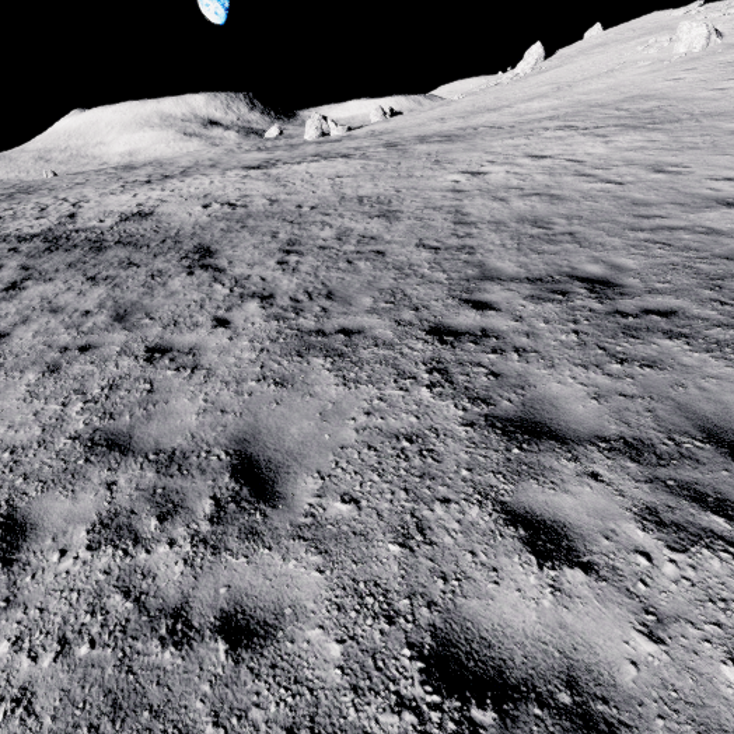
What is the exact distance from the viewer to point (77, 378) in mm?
6162

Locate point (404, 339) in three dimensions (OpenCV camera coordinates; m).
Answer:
(0.50, -0.38, 5.94)

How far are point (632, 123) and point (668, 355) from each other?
20.9m

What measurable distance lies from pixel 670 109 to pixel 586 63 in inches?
1170

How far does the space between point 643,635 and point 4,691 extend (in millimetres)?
3580

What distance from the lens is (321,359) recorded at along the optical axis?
5761 mm

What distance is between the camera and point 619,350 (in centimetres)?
501

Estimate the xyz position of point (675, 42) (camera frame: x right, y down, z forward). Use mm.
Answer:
(26006, -27324, 34982)

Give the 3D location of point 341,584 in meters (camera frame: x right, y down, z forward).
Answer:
(-0.16, 1.40, 3.01)

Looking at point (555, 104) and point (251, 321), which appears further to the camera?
point (555, 104)

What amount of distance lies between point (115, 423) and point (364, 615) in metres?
3.65

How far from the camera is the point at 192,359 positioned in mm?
6240

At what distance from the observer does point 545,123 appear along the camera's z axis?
25.5 m

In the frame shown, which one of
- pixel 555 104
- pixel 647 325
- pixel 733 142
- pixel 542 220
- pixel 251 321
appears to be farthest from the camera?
pixel 555 104

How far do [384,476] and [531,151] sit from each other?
63.2 ft

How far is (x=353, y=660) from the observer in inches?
103

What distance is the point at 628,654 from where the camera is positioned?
243 centimetres

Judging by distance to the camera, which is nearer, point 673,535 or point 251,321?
point 673,535

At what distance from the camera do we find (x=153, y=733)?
246 cm

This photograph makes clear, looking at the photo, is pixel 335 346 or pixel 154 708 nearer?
pixel 154 708

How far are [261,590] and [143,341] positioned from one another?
5171 millimetres

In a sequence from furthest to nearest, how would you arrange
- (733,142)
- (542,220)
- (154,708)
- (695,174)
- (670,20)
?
(670,20) > (733,142) > (695,174) > (542,220) > (154,708)

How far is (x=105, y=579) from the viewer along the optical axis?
10.9 feet
